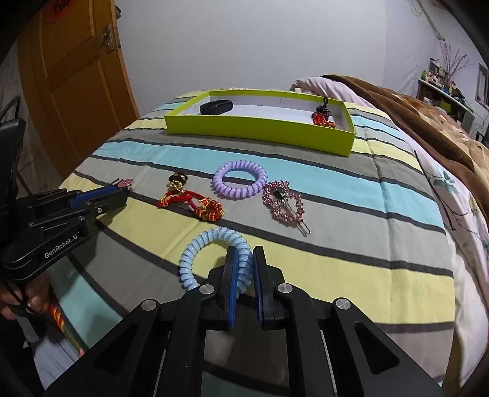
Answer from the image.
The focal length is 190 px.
The distance of the shallow lime-green cardboard tray seen at (328, 140) from the striped cloth seen at (376, 248) is about 5.3 inches.
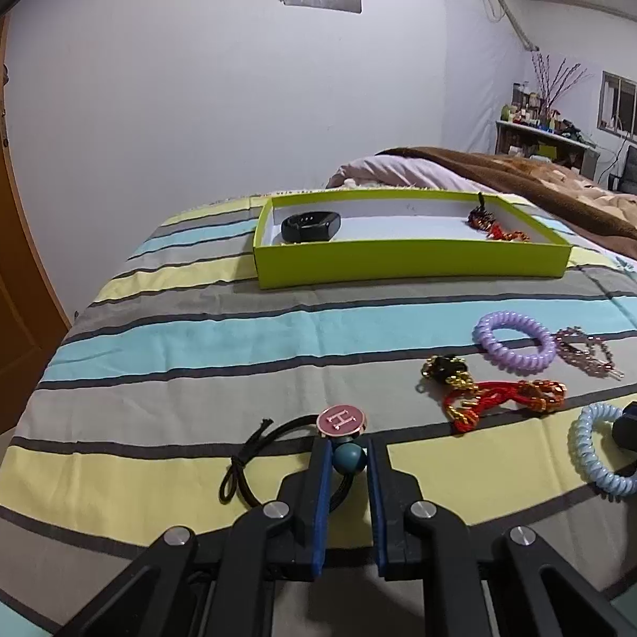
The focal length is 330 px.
The distance of the lime green tray seen at (389, 226) from the teal bead seen at (347, 457) is about 10.7 inches.
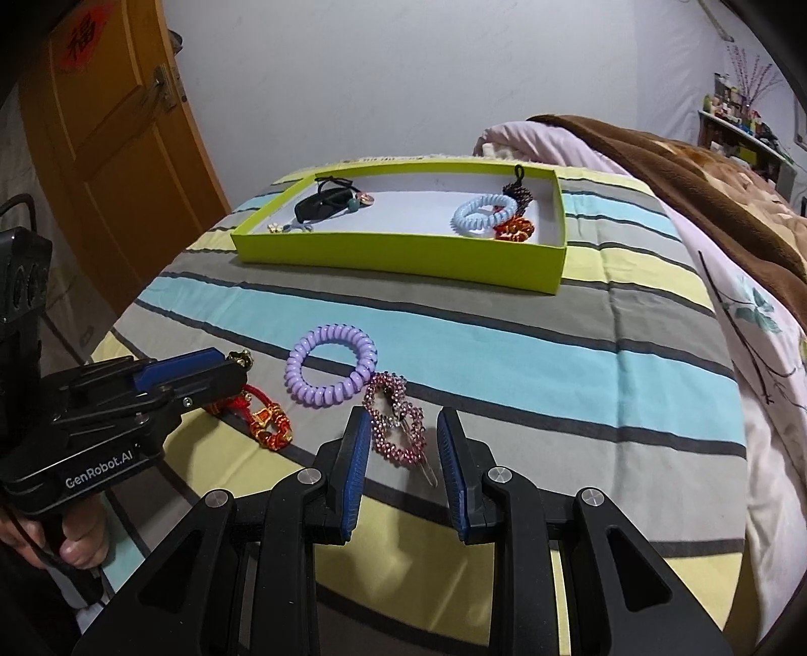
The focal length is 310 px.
The distance of the striped cloth seen at (606, 383) from the pink beaded hair clip seen at (407, 418) is about 3.9 inches.
